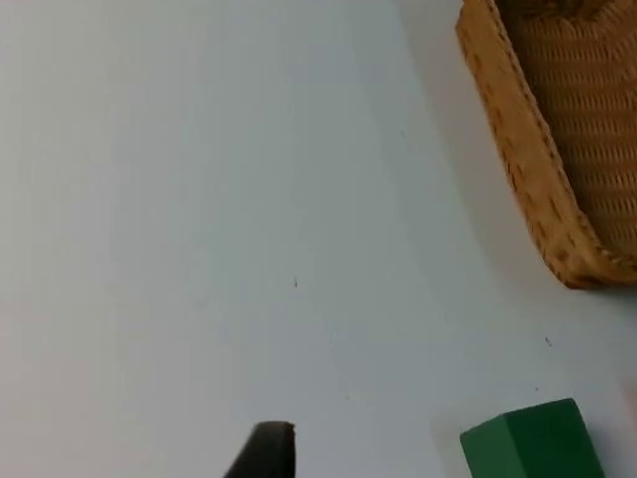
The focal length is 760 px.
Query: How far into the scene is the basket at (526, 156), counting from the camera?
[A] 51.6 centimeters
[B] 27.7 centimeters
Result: A
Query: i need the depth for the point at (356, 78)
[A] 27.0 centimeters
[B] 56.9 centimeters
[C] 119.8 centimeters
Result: B
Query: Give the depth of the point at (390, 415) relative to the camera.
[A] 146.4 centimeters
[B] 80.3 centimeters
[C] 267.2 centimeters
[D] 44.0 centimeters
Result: D
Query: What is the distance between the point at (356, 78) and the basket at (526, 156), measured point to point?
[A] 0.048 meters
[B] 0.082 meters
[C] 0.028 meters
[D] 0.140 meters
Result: D
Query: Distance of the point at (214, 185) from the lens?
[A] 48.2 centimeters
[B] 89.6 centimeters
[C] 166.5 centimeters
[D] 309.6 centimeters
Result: A
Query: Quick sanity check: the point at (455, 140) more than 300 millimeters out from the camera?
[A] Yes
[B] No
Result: A
